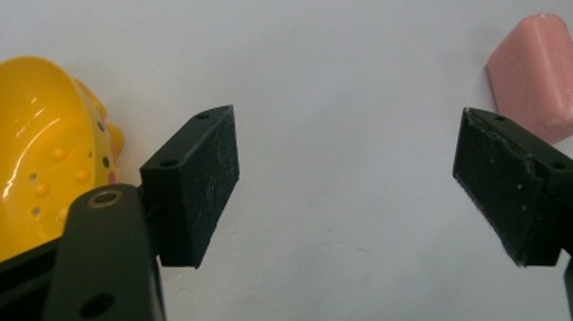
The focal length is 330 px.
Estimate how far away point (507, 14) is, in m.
0.272
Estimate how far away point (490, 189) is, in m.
0.091
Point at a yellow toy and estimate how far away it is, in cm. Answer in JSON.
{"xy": [60, 140], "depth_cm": 19.4}
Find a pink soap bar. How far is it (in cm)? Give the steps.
Location: (544, 95)
Opposite edges: (516, 27), (560, 141)
Apparent span = √((560 − 516)² + (141 − 27)²) = 122 px
Actual span ≈ 7.6 cm
Depth = focal length × actual span / apparent span = 330 × 7.6 / 122 = 20.6 cm
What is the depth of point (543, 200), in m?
0.073
